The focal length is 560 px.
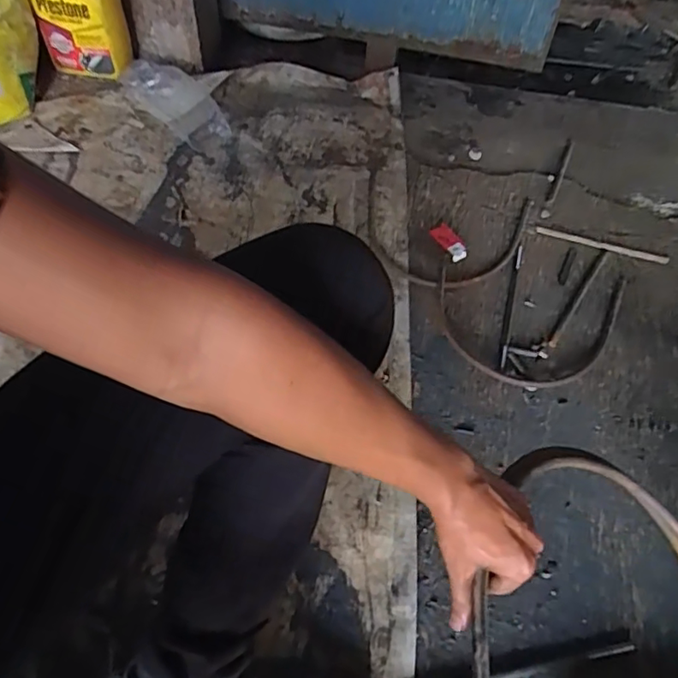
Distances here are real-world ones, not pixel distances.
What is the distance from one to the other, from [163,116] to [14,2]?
36.0cm

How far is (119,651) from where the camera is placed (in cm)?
60.6

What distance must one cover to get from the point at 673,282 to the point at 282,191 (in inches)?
28.67

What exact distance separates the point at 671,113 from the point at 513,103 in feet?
1.132

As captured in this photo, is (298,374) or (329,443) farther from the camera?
(329,443)

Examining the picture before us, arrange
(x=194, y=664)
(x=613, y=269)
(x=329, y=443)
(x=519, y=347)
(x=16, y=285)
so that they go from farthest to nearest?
1. (x=613, y=269)
2. (x=519, y=347)
3. (x=194, y=664)
4. (x=329, y=443)
5. (x=16, y=285)

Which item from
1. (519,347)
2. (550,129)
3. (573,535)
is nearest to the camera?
(573,535)

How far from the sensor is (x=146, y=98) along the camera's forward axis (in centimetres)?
124.9

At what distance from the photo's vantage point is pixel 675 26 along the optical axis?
4.809ft

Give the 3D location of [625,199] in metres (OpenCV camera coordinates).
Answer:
(0.549, -0.265, 1.098)

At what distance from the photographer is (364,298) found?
39.3cm

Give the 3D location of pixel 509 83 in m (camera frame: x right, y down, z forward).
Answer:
(0.377, -0.562, 1.278)

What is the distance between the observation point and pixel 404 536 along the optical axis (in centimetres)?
70.4

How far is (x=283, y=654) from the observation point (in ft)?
2.025

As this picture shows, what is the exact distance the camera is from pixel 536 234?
1040mm

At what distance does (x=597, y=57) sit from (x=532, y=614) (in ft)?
4.223

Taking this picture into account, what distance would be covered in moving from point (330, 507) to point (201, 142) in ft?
2.836

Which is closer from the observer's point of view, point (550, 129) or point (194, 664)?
point (194, 664)

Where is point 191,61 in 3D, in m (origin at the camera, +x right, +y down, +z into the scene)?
(-0.353, -0.659, 1.372)

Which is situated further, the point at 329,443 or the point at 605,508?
the point at 605,508

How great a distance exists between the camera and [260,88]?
1356mm

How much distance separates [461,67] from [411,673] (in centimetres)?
123.0

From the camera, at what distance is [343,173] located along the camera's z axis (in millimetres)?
1130
